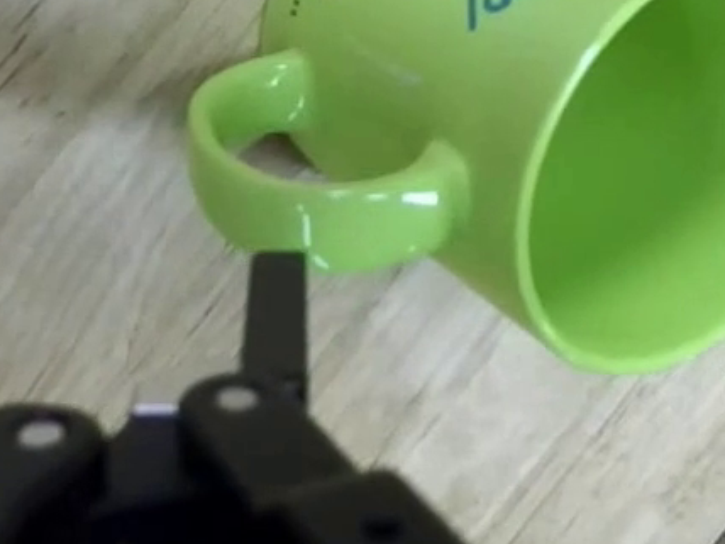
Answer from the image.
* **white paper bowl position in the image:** No white paper bowl visible.
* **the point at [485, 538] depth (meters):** 0.408
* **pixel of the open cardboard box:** Not found.
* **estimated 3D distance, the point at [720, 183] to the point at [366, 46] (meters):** 0.082
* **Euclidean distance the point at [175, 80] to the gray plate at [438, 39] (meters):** Can't see any gray plate.
